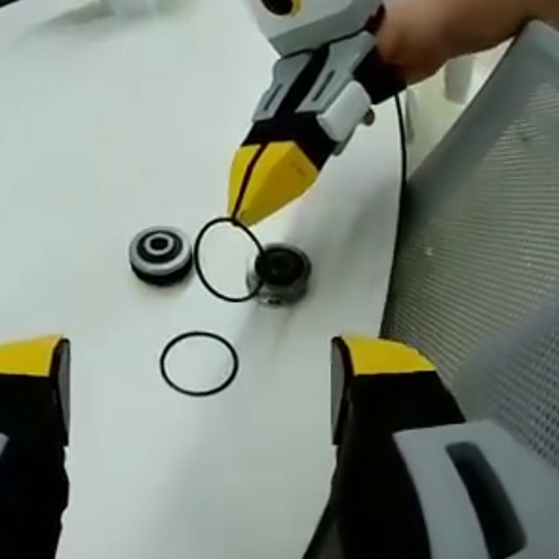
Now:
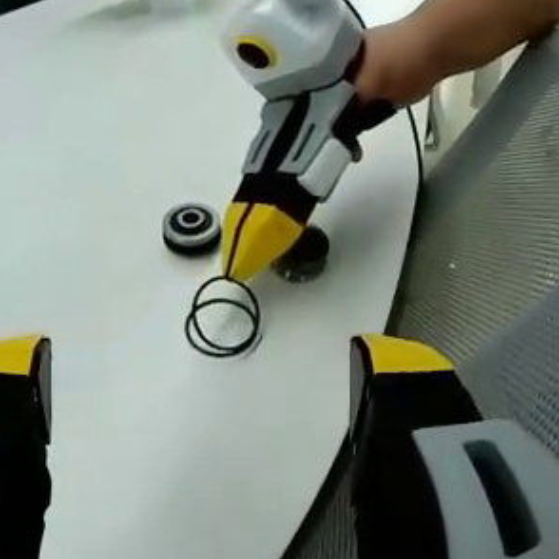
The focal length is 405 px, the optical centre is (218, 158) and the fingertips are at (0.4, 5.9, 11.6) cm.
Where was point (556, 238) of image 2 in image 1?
[550, 245]
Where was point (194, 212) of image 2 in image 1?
[163, 236]
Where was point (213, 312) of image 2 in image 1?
[191, 345]
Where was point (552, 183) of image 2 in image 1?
[545, 187]
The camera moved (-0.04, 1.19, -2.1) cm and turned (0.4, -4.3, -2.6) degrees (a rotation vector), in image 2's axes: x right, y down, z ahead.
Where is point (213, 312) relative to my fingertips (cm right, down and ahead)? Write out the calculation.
Match in image 1: (191, 345)
Lens distortion: too large to triangulate
Depth ≈ 24.4 cm
Right of the camera ≈ -0.3 cm
Down from the camera ≈ 9.8 cm
From the fingertips = (right, down, depth) - fingertips = (-0.3, 9.8, 24.4) - (0.4, 5.9, 11.6) = (-0.7, 3.9, 12.8) cm
Is that point where the fingertips would close? no
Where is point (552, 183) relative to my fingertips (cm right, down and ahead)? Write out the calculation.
Match in image 1: (545, 187)
Lens distortion: too large to triangulate
Depth ≈ 19.1 cm
Right of the camera ≈ 21.2 cm
Down from the camera ≈ 1.6 cm
From the fingertips = (right, down, depth) - fingertips = (21.2, 1.6, 19.1) - (0.4, 5.9, 11.6) = (20.8, -4.3, 7.5) cm
Is that point where the fingertips would close? no
